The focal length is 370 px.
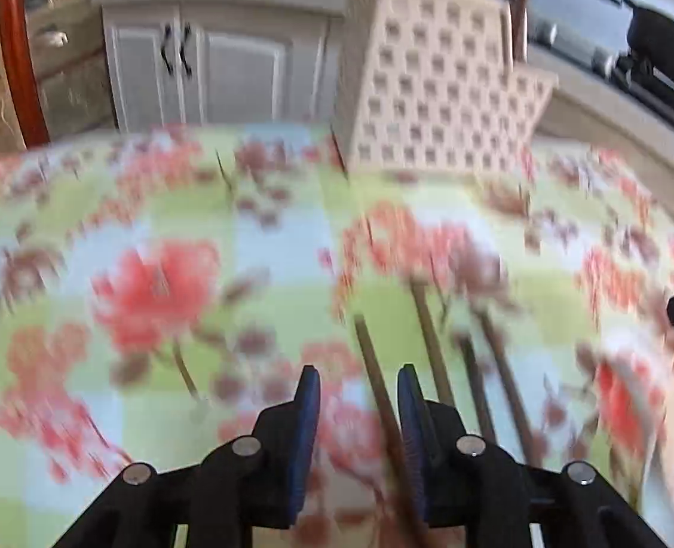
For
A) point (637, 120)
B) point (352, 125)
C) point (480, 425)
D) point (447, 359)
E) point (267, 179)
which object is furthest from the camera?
point (637, 120)

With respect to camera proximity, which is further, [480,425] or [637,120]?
[637,120]

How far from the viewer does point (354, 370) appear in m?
0.165

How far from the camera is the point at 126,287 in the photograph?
0.178 metres

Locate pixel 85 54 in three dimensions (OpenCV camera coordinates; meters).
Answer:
(-0.841, -0.728, 0.840)

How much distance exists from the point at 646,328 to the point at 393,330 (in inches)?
8.25

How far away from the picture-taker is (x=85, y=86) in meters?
1.612

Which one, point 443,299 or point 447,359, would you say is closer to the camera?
point 447,359

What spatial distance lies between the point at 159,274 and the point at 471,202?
0.722ft

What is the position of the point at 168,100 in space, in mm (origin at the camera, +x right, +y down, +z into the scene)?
(-438, -446, 800)

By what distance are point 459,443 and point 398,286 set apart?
13.3 centimetres

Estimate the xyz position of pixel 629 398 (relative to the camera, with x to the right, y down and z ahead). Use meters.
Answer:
(0.182, 0.077, 0.166)

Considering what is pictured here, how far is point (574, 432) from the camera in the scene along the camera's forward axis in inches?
5.96

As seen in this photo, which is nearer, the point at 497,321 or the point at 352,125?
the point at 497,321

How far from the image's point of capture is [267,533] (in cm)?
11.4

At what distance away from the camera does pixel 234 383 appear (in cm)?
15.4

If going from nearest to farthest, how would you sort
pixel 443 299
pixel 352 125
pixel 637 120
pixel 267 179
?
pixel 443 299 < pixel 352 125 < pixel 267 179 < pixel 637 120

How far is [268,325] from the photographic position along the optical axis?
0.175 meters

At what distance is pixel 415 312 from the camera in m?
0.191

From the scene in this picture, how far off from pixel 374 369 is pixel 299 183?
0.463ft

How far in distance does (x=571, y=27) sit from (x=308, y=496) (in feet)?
3.683

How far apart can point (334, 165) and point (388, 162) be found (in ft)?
0.134

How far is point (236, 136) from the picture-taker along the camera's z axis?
11.06 inches
